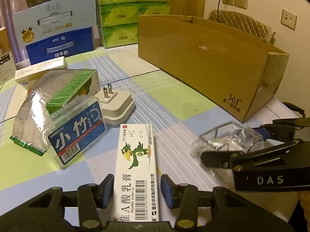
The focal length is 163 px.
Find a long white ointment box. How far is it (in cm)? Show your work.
Location: (138, 158)
Edges: (115, 173), (156, 172)
Span in the image = sqrt((156 - 115)**2 + (173 - 172)**2) = 41 px
True span ~ 3.7 cm
Distance = focal length * true span / span in the image = 163 * 3.7 / 41 = 14.7 cm
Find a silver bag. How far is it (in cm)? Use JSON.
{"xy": [46, 87], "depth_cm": 22.3}
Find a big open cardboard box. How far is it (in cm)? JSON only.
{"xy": [205, 72], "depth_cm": 25.7}
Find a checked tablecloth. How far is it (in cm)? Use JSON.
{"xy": [31, 169], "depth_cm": 17.8}
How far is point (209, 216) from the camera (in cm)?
13.6
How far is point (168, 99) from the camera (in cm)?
28.1
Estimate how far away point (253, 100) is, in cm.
19.8
